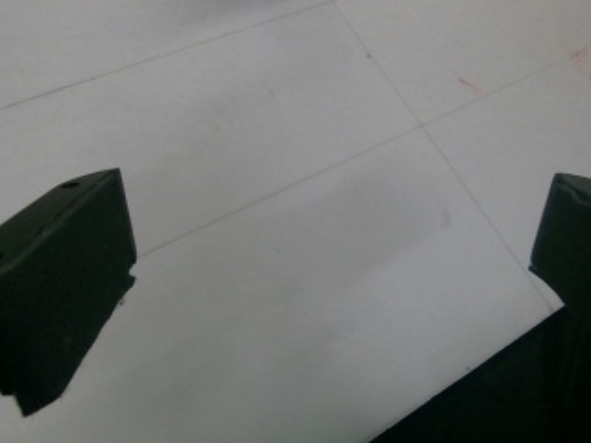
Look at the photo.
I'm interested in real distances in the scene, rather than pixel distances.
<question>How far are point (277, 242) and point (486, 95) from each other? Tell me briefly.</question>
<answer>Best guess: 5.6 inches.</answer>
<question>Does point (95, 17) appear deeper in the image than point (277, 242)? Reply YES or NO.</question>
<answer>YES</answer>
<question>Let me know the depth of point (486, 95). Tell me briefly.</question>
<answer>That's 8.5 inches.</answer>
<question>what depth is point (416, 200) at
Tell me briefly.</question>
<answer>I'd estimate 7.5 inches.</answer>
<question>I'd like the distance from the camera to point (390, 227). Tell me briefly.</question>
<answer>It's 7.2 inches away.</answer>
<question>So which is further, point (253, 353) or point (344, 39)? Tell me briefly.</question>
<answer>That's point (344, 39).</answer>
